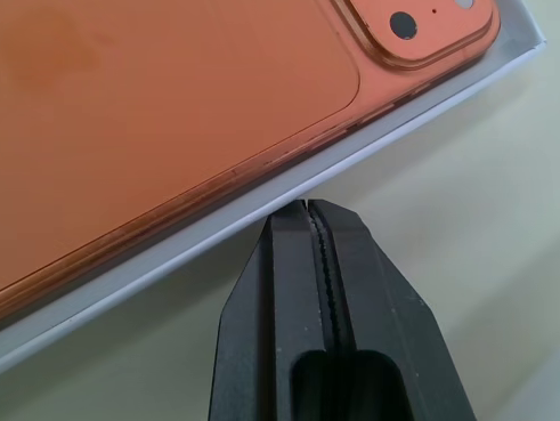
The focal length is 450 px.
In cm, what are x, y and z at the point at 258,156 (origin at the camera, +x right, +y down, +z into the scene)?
(-0.4, -1.1, 8.9)

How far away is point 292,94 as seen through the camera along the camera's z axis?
0.093m

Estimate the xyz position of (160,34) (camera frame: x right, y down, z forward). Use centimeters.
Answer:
(-2.4, -3.6, 8.8)

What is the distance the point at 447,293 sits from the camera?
0.374 ft

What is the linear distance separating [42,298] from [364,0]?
0.091m

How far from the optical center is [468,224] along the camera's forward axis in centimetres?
12.0

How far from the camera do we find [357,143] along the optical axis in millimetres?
97

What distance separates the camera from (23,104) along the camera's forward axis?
0.081 m

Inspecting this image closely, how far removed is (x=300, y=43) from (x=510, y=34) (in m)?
0.065

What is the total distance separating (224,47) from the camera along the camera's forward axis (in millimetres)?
91

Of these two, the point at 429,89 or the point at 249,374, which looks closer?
the point at 249,374

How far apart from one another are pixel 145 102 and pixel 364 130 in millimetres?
47

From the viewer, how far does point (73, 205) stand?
8.0cm

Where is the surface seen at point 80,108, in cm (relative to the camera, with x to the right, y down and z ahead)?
(-3.8, -1.9, 8.3)

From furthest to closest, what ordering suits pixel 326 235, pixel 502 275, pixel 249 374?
pixel 502 275 > pixel 326 235 > pixel 249 374

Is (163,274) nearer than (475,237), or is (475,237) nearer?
(163,274)

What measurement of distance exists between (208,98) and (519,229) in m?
0.091

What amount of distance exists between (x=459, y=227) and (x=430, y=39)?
4.8 centimetres

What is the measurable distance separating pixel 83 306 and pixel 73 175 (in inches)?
0.92

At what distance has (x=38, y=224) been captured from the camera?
0.078 m

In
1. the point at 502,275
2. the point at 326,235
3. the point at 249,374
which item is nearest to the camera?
the point at 249,374

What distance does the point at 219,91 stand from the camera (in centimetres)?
8.9
